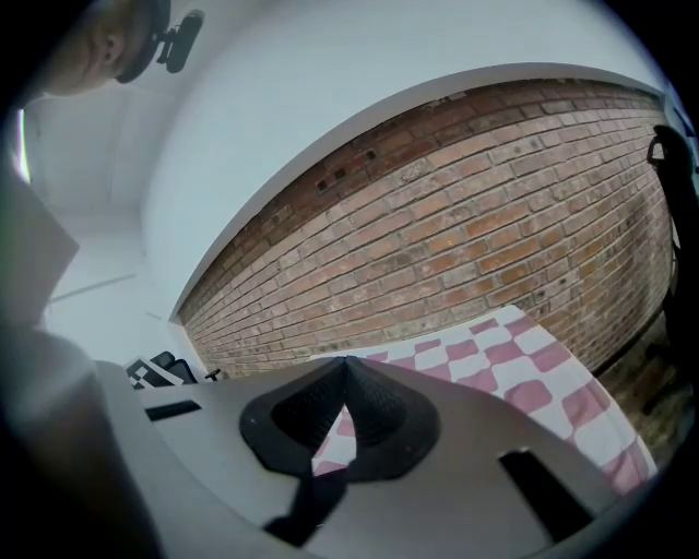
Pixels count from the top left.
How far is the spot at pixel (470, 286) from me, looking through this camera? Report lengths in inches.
17.6 inches
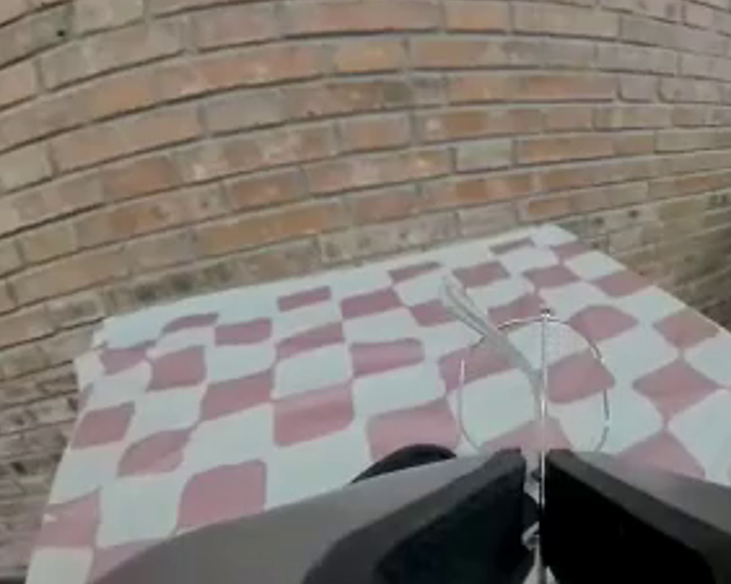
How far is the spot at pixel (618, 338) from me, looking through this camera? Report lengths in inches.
15.4 inches
